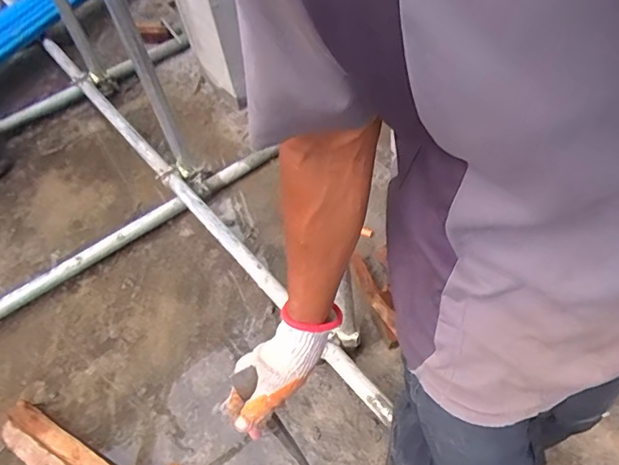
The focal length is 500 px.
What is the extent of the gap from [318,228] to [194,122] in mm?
1696

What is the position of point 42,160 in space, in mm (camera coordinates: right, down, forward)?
(-994, -256, 1995)

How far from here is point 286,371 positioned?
0.502m

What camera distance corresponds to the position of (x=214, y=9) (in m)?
1.744

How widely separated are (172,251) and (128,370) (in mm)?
413

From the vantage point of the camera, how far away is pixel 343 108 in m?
0.333

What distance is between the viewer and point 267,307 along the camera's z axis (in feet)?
4.749

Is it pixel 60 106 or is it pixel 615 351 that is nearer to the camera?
pixel 615 351

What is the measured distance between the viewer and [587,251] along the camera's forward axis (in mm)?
363

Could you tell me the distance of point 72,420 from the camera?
1.290 m

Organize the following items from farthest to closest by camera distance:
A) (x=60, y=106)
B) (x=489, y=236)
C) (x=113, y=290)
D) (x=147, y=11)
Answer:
(x=147, y=11) → (x=60, y=106) → (x=113, y=290) → (x=489, y=236)

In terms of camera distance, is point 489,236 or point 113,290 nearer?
point 489,236

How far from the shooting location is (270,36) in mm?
300

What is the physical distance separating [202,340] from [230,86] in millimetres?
1003

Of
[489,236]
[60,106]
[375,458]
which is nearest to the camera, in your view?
[489,236]

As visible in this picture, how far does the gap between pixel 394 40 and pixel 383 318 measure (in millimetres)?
1113

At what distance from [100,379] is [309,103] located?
1272 mm

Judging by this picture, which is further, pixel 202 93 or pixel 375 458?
pixel 202 93

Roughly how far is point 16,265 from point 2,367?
1.244 feet

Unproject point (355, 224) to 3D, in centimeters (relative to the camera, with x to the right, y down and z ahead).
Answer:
(4.3, -0.6, 44.9)

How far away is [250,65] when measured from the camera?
314 millimetres

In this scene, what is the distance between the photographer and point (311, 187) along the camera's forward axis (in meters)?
0.417

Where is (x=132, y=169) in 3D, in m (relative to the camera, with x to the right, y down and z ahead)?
(-0.640, -0.217, 1.913)
